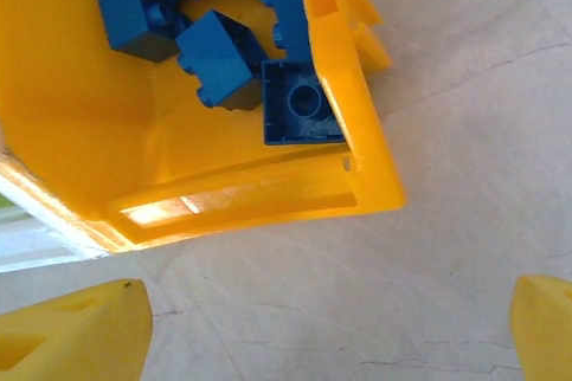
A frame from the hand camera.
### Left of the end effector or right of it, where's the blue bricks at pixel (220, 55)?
left

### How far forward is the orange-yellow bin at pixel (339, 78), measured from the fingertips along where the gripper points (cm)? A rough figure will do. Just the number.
4

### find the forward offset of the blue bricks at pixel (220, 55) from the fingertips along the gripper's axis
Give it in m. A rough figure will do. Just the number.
0.10

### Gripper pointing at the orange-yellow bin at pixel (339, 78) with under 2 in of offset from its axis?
yes

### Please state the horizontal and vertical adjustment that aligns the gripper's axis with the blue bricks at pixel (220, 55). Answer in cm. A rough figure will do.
left: 4, up: 2

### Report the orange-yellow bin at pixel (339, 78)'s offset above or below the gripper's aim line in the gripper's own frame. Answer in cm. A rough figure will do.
up: 3

